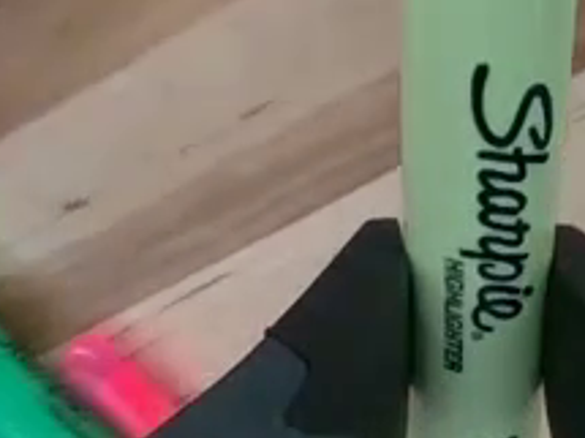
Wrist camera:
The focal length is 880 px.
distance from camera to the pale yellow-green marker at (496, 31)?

Along the camera's viewing axis, the pale yellow-green marker at (496, 31) is 74 millimeters out.

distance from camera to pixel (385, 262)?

Along the camera's viewing axis, pixel (385, 262) is 94 millimeters out.

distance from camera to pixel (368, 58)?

Along the camera's viewing axis, pixel (368, 58) is 166 millimeters out.

